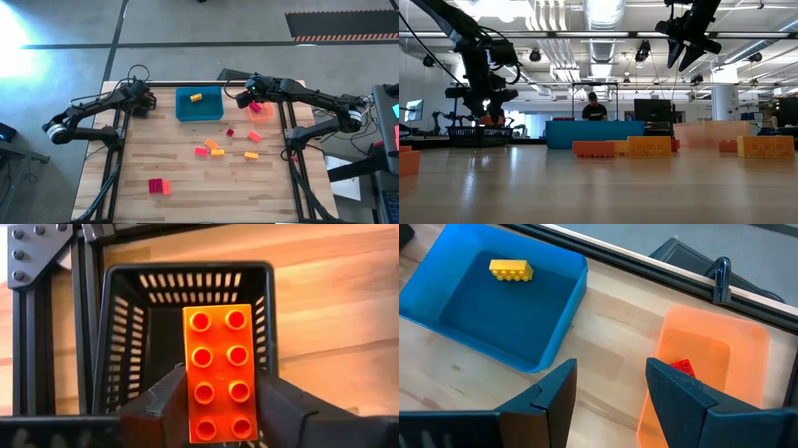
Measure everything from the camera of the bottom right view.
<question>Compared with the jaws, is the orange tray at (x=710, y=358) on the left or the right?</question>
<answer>The side of the gripper that the orange tray at (x=710, y=358) is on is the right.</answer>
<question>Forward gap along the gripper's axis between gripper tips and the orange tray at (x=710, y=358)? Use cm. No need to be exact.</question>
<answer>The forward offset of the orange tray at (x=710, y=358) from the gripper's fingertips along the tool axis is 18 centimetres.</answer>
